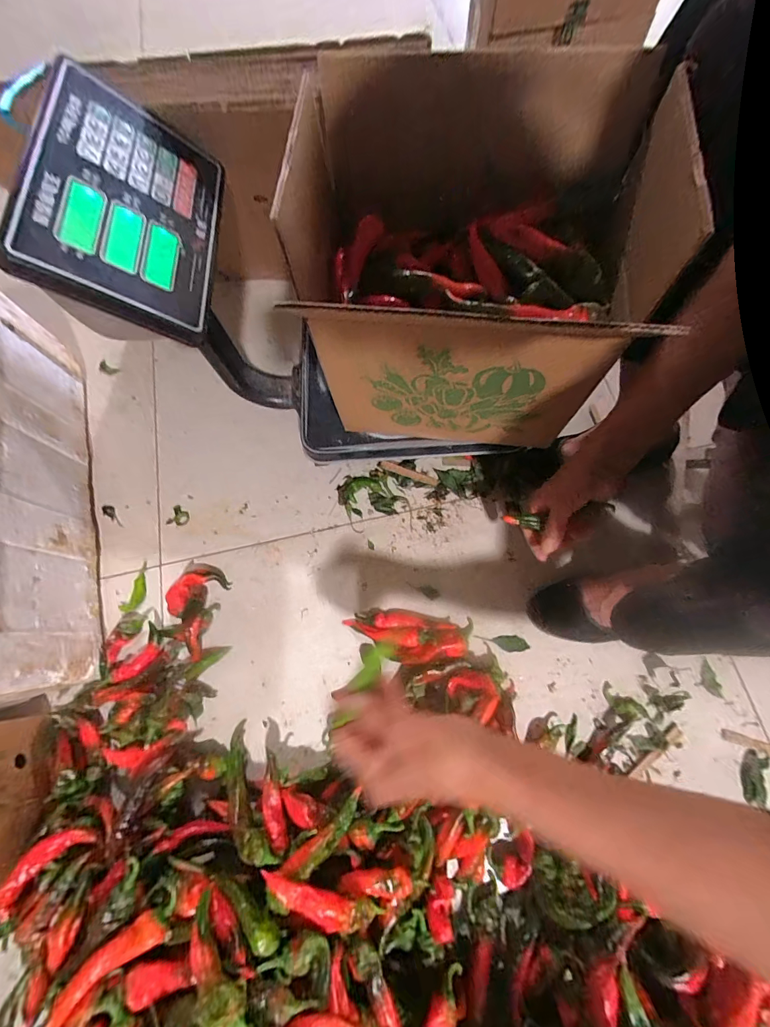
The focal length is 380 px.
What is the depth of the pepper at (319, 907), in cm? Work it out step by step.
Edge pixels: (261, 874), (377, 912)
True size ≈ 12.4 cm
Apparent size = sqrt((377 - 261)^2 + (912 - 874)^2) = 122 px
Depth = focal length * true size / apparent size = 380 * 12.4 / 122 = 38.6 cm
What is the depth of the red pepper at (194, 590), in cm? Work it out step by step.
Edge pixels: (167, 611), (225, 575)
True size ≈ 10.3 cm
Apparent size = sqrt((225 - 167)^2 + (611 - 575)^2) = 68 px
Depth = focal length * true size / apparent size = 380 * 10.3 / 68 = 57.6 cm
